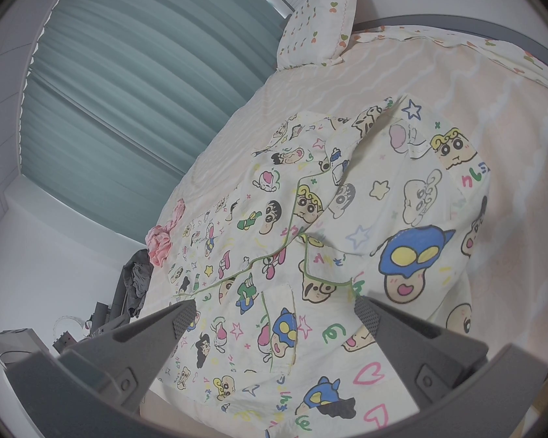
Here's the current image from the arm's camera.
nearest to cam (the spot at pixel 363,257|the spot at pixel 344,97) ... spot at pixel 363,257
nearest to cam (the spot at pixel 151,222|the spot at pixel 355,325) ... spot at pixel 355,325
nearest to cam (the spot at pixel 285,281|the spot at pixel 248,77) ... spot at pixel 285,281
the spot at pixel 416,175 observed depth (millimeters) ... 126
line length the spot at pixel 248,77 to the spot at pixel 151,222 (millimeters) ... 2138
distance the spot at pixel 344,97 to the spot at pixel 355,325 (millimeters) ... 357
